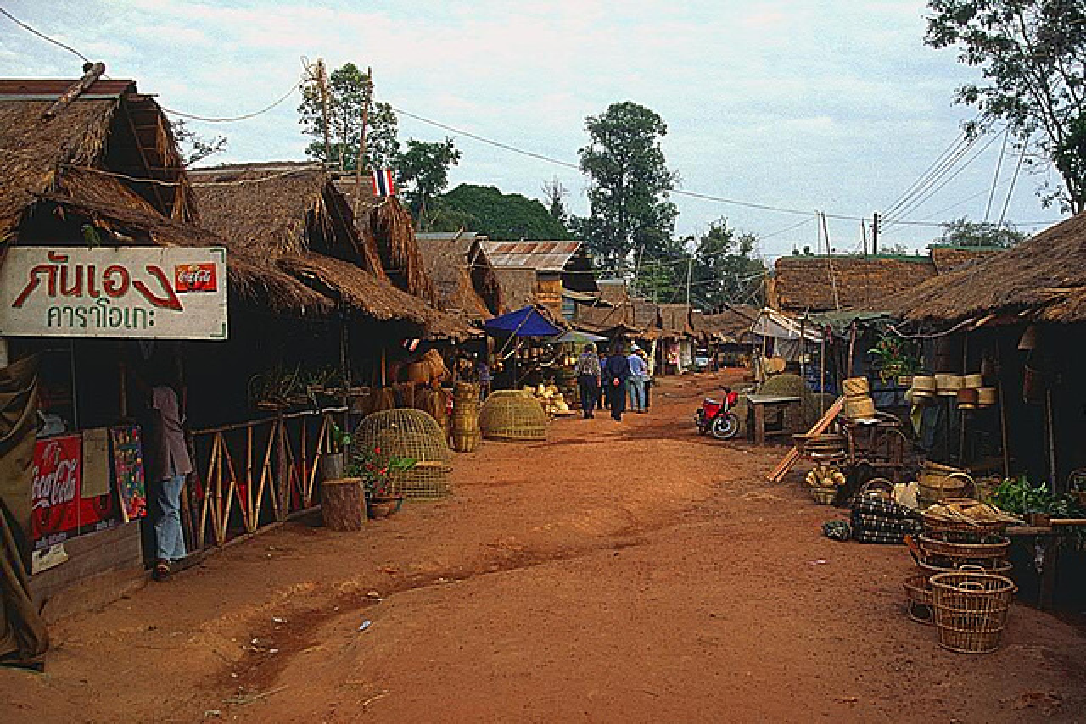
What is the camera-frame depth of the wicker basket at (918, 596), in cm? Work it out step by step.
Edges: (915, 574), (921, 623)
Physical size parallel to the image plane ≈ 37.7 cm
Size in the image = √((921 − 915)² + (623 − 574)²) = 49 px
Focal length ≈ 1000 px
Depth = focal length × physical size ÷ size in the image = 1000 × 37.7 ÷ 49 = 769.4 cm
